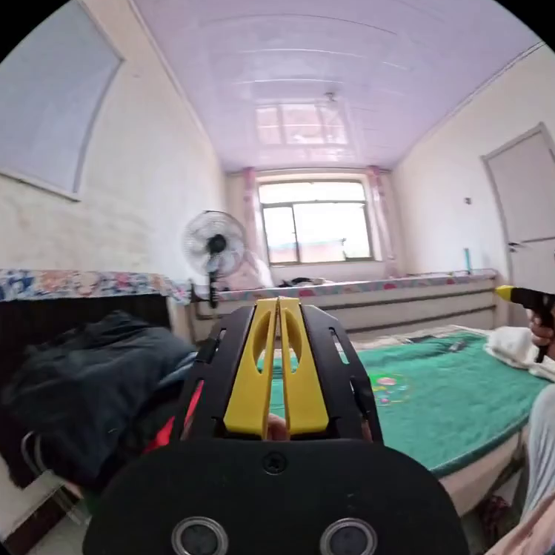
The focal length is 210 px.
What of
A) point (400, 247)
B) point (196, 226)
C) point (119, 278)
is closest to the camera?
point (119, 278)

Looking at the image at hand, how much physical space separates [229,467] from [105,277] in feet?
3.35

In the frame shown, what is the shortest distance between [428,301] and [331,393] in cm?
195.1

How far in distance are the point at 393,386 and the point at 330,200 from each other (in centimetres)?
372.5

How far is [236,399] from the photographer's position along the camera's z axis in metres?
0.07

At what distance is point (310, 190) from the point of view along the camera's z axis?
3711mm

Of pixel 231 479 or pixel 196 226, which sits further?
pixel 196 226

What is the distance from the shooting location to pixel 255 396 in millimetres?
67

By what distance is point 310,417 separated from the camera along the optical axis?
0.194 ft

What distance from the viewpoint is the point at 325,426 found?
5.7cm

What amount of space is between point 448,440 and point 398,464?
45.4 cm

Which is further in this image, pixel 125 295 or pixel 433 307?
pixel 433 307

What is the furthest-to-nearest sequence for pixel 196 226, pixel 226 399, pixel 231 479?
1. pixel 196 226
2. pixel 226 399
3. pixel 231 479

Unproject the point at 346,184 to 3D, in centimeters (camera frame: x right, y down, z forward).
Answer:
(130.0, -181.9, 371.3)

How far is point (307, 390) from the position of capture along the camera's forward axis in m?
0.07

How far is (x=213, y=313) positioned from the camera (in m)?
1.66

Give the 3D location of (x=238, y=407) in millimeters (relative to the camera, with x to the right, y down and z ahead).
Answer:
(-14, 44, 63)

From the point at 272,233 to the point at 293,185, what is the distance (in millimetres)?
1005

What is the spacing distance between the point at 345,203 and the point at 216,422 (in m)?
4.14

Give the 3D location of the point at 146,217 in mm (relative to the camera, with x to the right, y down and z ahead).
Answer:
(-909, -440, 1276)

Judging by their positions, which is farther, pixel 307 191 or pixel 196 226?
pixel 307 191

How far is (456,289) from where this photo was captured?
1.46 m

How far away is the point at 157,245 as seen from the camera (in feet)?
4.60
